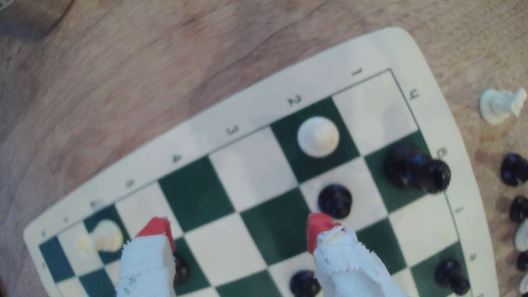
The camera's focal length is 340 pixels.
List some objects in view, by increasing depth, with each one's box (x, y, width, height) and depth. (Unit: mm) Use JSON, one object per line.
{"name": "black chess piece", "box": [384, 144, 67, 50], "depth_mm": 153}
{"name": "white chess piece", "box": [479, 88, 49, 37], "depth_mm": 155}
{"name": "black chess piece", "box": [501, 153, 27, 33], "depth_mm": 157}
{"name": "black chess piece", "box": [435, 258, 35, 38], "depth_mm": 167}
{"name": "white chess piece", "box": [297, 116, 42, 42], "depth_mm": 169}
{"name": "black chess piece", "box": [318, 184, 35, 35], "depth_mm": 171}
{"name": "white chess piece", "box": [76, 219, 47, 37], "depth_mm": 181}
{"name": "green and white chessboard", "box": [24, 28, 475, 269], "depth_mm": 186}
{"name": "black chess piece", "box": [173, 252, 17, 34], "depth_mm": 187}

